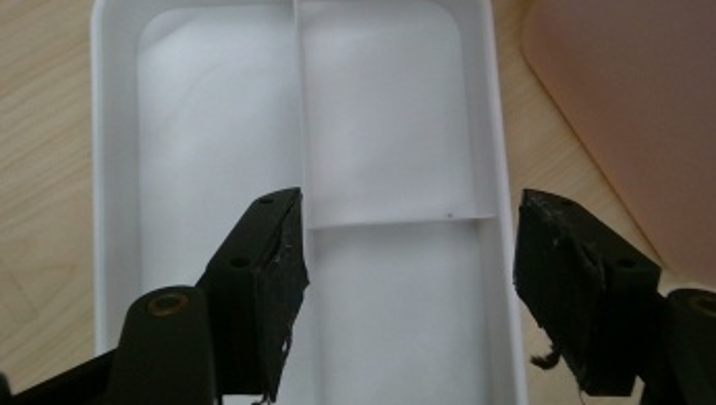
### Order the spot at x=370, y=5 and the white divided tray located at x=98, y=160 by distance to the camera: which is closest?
The white divided tray located at x=98, y=160 sits closer.

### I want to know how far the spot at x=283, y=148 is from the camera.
Around 20.1cm.

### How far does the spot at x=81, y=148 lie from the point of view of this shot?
About 19.9cm from the camera.

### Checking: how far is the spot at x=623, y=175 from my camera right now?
Around 18.5cm.

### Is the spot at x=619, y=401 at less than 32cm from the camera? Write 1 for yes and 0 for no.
1

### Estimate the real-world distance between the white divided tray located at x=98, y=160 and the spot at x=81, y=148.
It comes to 3.3cm.

